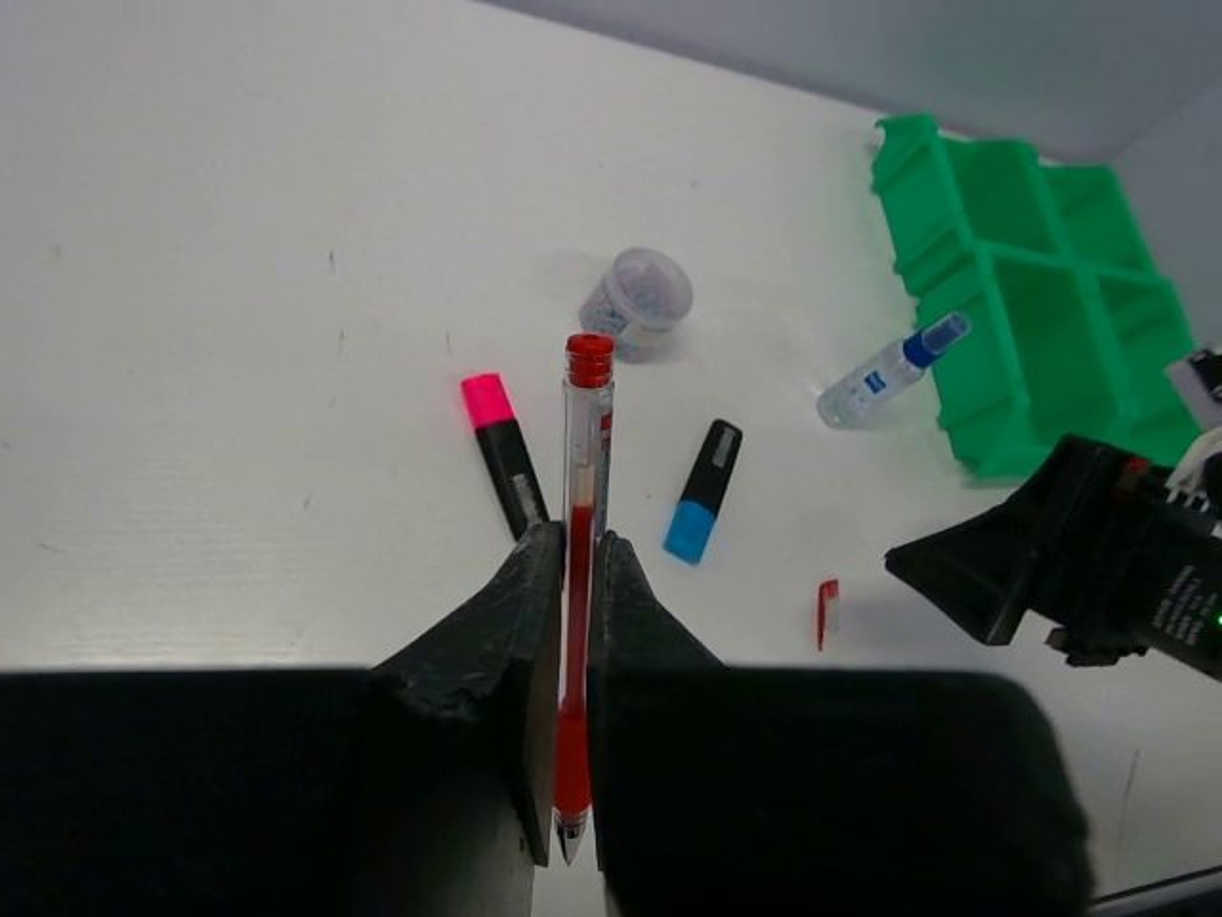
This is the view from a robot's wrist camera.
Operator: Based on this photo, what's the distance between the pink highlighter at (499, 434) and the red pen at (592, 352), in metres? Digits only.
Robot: 0.327
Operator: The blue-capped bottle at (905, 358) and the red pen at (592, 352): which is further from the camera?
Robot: blue-capped bottle
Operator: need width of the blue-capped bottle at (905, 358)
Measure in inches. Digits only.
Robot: 1.2
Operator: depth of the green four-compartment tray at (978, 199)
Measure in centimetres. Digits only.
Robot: 71.0
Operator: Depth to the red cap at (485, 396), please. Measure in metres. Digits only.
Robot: 0.449
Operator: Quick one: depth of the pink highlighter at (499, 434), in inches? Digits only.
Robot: 17.4
